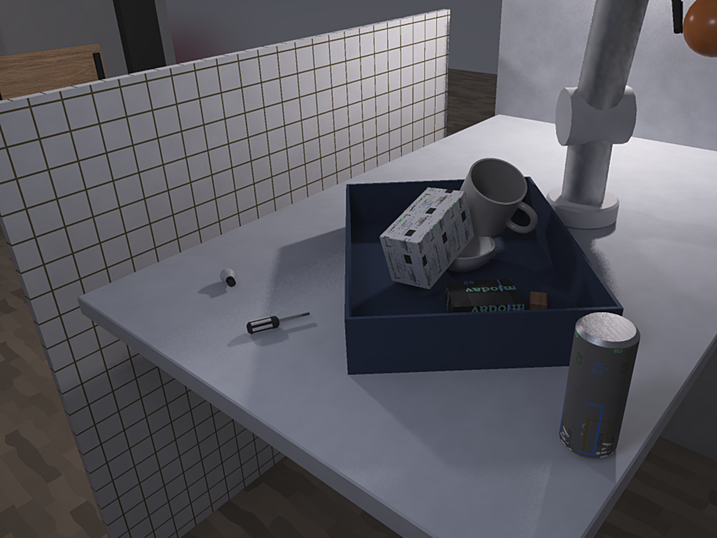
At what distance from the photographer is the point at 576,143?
0.975 metres

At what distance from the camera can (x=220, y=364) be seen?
0.741 meters

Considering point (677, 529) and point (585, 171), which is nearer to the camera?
point (585, 171)

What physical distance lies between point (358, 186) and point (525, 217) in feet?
0.926

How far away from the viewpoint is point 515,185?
0.913 m

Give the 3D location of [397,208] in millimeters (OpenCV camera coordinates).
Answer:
(64, -101, 1046)

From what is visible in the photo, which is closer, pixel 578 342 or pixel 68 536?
pixel 578 342

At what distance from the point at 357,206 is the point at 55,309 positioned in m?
0.535

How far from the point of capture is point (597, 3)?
33.88 inches

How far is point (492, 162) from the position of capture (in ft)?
2.981

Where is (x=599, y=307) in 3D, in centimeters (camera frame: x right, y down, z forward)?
(25.9, 4.2, 67.9)

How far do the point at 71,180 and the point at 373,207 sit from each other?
49.0 cm

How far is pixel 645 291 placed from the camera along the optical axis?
33.27 inches

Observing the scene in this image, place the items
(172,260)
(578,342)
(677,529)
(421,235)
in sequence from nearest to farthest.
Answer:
(578,342) < (421,235) < (172,260) < (677,529)

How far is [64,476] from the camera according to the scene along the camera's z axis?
163.4cm

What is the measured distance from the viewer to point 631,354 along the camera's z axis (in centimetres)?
53.2

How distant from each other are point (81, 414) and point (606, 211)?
0.982 meters
